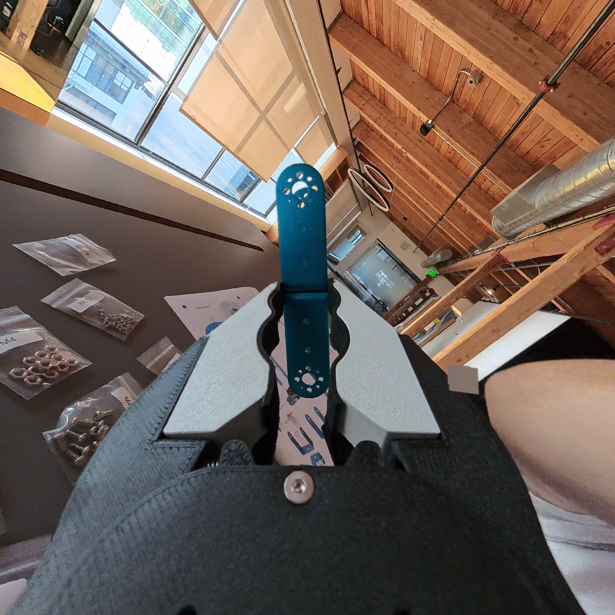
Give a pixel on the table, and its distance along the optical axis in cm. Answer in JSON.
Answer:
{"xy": [144, 256], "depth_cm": 31.4}

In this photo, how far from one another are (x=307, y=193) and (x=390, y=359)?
91 millimetres

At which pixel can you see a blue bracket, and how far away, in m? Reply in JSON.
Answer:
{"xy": [301, 239], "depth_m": 0.134}

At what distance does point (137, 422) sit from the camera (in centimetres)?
6.6

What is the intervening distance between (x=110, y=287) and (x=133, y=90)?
3.96 m

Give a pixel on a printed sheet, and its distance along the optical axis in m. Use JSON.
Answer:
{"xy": [206, 309], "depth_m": 0.326}

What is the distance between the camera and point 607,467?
0.417 feet

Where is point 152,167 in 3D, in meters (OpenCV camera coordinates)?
(-2.010, -1.819, 3.349)

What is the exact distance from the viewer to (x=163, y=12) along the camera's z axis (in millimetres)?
2550

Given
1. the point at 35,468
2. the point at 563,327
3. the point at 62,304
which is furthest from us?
the point at 563,327

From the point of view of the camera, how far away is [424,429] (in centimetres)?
6.4

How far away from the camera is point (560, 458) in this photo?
0.14 metres

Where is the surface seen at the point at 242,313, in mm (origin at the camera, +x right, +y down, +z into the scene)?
(-27, 3, 107)

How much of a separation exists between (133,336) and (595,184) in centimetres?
269.5

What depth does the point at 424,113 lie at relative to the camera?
331.6 cm

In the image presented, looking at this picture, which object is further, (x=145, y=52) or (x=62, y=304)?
(x=145, y=52)

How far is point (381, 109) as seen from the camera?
4549 mm

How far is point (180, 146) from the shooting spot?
3.73 metres

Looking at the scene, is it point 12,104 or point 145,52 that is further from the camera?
point 145,52

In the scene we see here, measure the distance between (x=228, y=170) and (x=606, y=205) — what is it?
16.414 feet
